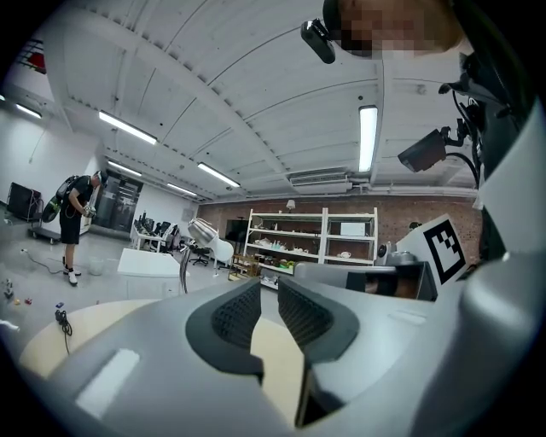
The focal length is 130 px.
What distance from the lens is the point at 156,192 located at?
14.289 feet

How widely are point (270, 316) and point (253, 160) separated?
3.066 meters

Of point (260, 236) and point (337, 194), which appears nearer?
point (337, 194)

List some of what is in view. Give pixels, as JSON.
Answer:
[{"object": "brick wall", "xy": [417, 210]}, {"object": "person", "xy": [75, 217]}]

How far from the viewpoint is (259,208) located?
4386mm

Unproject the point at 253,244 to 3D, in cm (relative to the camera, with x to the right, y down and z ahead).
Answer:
(-40.3, 76.6, 343.7)

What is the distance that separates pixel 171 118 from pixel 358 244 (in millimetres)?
4545

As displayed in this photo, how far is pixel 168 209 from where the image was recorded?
15.302 ft

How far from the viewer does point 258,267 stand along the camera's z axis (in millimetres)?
3437

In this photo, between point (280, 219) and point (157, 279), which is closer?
point (157, 279)

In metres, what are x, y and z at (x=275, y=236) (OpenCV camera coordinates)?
(0.214, 0.591, 3.682)

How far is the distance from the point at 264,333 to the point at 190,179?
16.906 ft

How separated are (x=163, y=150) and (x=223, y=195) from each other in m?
3.217

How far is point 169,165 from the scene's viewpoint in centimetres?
325.5

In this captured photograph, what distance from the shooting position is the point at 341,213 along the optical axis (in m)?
2.948

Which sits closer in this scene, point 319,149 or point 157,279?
point 157,279

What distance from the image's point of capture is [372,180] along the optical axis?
2.314m

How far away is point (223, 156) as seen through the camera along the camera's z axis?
2781 millimetres
